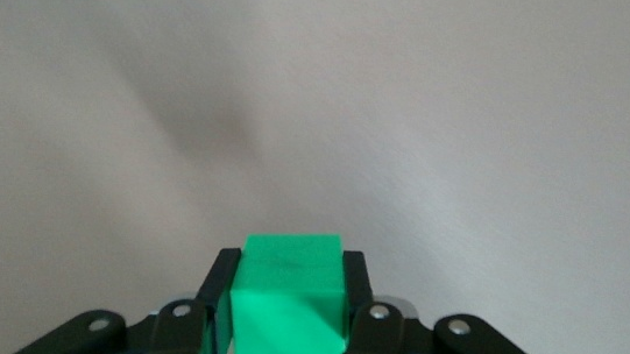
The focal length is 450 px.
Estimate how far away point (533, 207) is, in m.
0.269
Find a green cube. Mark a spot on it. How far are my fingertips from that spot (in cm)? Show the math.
Where the fingertips would meet: at (292, 295), depth ≈ 16.4 cm
Green cube: at (289, 324), depth ≈ 12.6 cm
Forward = object depth - fingertip depth = 12.6 - 16.4 = -3.8 cm
Right of the fingertips ≈ 0.2 cm
Down from the fingertips ≈ -0.7 cm
Straight-line distance = √(forward² + right² + down²) = √((-3.8)² + 0.2² + (-0.7)²) = 3.9 cm
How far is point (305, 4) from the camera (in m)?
0.229
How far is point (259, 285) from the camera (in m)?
0.127
